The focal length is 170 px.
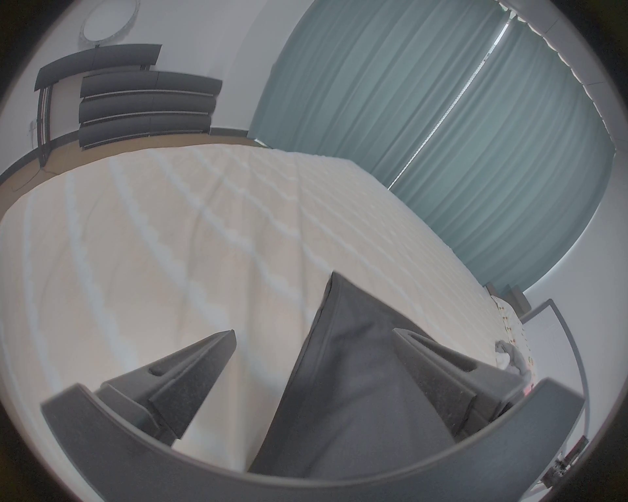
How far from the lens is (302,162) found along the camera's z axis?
50.5 centimetres

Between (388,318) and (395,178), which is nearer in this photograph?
(388,318)

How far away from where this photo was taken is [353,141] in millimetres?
1287

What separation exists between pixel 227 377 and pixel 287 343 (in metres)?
0.057

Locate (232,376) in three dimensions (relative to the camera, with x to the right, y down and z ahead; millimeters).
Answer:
(-60, 93, 100)

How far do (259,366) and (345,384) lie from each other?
7.7 centimetres

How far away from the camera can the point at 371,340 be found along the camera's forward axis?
170mm

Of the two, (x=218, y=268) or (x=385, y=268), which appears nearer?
(x=218, y=268)

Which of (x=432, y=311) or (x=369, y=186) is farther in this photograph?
(x=369, y=186)

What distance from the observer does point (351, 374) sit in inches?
5.31

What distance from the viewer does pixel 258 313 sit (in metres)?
0.144

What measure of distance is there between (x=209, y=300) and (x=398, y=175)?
4.875 feet

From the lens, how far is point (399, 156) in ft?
3.759

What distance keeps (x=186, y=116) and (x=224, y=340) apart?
1.867 meters

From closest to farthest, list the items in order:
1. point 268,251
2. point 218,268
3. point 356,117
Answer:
point 218,268 < point 268,251 < point 356,117

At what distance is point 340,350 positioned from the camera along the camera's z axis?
0.147 meters

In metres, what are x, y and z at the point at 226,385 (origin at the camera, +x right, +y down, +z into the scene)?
(-0.063, 0.097, 0.094)

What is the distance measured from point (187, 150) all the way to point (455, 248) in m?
1.755

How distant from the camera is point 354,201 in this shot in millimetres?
474

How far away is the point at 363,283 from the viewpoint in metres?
0.245

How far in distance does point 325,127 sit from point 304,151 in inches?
12.93

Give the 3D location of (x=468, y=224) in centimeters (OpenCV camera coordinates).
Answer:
(126.4, -21.4, 106.6)

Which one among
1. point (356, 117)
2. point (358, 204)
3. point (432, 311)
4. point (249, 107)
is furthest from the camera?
point (249, 107)
